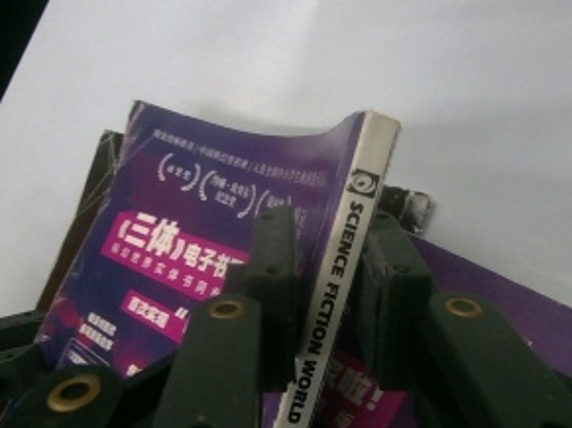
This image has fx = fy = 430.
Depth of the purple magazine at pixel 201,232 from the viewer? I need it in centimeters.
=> approx. 17.9cm
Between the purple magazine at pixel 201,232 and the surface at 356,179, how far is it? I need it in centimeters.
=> approx. 10.9cm
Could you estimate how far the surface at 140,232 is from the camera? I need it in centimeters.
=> approx. 20.1cm
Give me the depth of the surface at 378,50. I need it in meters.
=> approx. 0.186m
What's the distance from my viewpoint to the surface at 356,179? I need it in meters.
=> approx. 0.083m
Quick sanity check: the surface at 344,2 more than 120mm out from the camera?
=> yes
